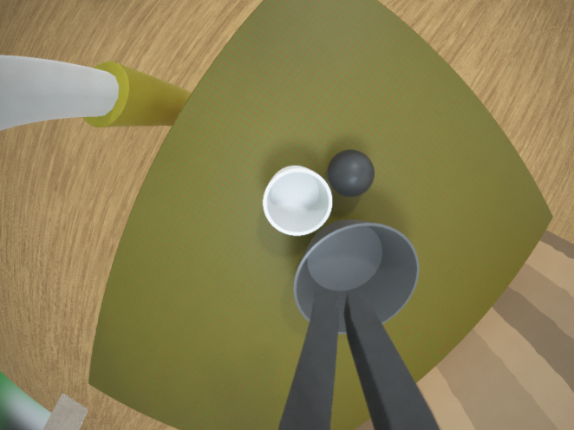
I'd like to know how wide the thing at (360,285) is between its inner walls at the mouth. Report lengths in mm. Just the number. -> 152
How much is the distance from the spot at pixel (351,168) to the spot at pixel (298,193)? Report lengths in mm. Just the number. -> 83
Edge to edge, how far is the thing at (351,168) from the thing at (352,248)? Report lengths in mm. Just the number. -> 29
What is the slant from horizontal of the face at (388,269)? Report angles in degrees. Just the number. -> 73
